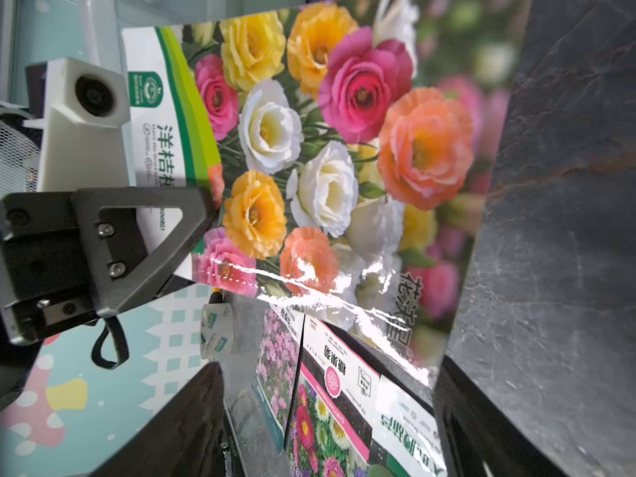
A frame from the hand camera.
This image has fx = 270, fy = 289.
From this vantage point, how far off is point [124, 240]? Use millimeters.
157 millimeters
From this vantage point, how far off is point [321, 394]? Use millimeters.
263 millimeters
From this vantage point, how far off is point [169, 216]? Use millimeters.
153 millimeters
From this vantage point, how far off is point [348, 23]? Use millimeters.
95 millimeters
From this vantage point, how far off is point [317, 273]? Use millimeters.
118 millimeters
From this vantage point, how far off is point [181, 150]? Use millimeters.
144 millimeters
